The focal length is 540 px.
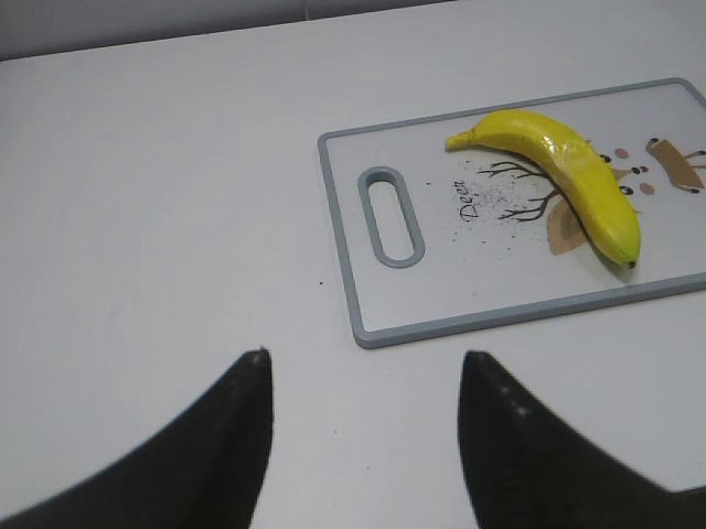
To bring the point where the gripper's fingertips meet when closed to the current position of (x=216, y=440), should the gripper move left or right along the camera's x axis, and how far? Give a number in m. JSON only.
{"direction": "left", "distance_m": 0.023}

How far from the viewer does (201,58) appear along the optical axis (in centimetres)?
60.3

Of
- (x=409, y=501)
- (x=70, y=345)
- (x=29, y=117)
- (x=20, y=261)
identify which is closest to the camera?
(x=409, y=501)

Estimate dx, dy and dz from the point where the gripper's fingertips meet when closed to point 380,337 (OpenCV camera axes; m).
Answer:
(0.014, 0.029, 0.251)

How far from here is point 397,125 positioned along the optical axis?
20.01 inches

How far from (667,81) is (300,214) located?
0.38 meters

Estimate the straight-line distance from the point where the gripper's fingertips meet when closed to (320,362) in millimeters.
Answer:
255

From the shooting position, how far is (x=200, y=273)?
1.379 feet

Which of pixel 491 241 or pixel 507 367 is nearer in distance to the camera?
pixel 507 367

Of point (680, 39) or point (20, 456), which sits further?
point (680, 39)

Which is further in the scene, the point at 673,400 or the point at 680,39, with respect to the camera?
the point at 680,39

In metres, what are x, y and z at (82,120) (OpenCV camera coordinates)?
(-0.274, -0.127, 0.546)

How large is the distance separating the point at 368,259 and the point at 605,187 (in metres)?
0.18

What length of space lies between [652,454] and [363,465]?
171 millimetres

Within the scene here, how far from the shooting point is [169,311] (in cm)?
40.1

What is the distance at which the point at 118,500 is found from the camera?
2.55 inches

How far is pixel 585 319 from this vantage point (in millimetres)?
380

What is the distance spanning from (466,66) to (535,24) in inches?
4.35

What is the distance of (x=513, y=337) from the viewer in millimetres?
374

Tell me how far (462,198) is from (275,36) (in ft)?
1.06

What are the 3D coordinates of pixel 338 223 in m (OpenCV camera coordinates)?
(-0.015, -0.020, 0.440)

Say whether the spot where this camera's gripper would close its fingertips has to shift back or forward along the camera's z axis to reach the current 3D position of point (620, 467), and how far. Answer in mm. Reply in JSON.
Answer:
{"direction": "back", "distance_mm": 44}

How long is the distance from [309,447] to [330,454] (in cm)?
1.4

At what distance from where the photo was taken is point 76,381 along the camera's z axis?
1.214ft

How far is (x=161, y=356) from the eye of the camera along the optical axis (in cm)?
37.9

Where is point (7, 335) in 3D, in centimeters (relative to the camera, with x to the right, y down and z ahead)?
(-25.2, 6.4, 39.5)

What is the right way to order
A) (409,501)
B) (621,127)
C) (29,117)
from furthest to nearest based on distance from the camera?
1. (29,117)
2. (621,127)
3. (409,501)
